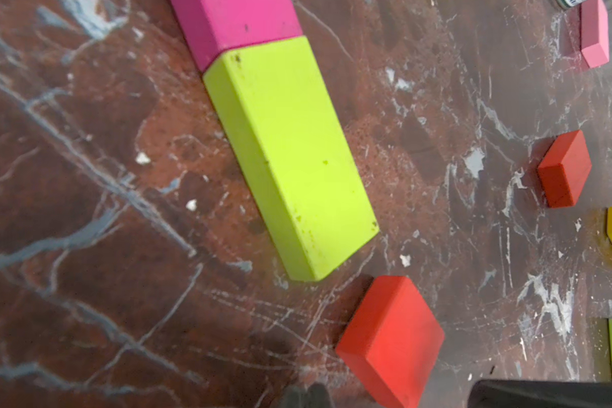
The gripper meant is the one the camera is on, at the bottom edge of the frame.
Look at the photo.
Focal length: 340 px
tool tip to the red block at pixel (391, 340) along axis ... 0.6 inches
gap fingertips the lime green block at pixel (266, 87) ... 3.2 inches
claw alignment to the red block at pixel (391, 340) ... right 1.0 inches and up 0.3 inches
